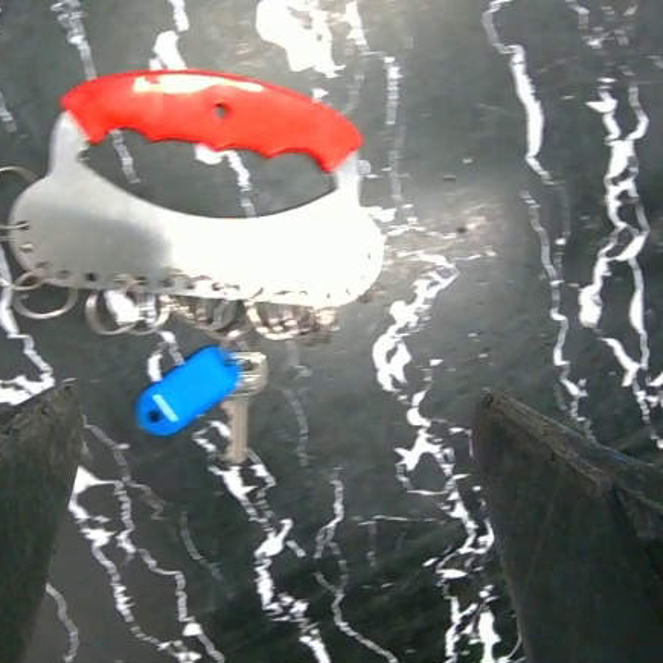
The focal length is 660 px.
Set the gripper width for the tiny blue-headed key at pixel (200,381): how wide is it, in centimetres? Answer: About 2.3 cm, judging by the image.
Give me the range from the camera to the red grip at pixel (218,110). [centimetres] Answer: Depth: 26.3 cm.
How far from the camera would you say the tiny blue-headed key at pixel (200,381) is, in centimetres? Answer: It's roughly 28.3 cm from the lens.
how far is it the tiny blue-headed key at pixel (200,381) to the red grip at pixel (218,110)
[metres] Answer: About 0.112 m.
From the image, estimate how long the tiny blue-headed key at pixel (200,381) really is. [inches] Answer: Roughly 1.9 in.
